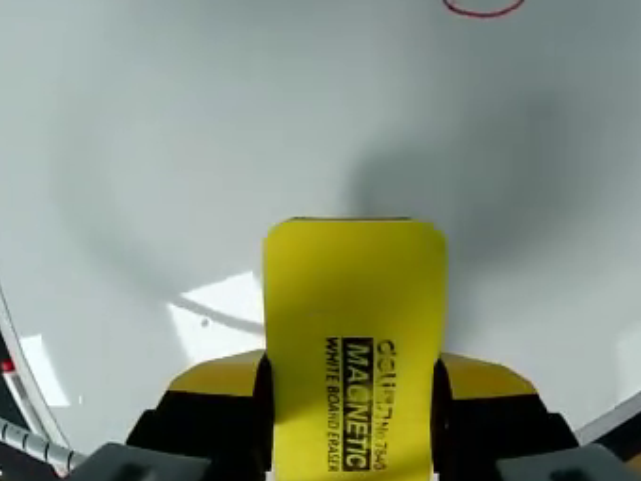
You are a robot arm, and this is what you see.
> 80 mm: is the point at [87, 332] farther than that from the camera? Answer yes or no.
Yes.
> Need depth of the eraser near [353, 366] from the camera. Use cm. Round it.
10 cm.
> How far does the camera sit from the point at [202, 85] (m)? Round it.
0.18 m.
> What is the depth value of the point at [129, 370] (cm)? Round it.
20 cm.
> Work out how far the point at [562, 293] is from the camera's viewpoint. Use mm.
178 mm.
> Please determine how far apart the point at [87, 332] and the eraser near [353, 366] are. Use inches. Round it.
7 in.
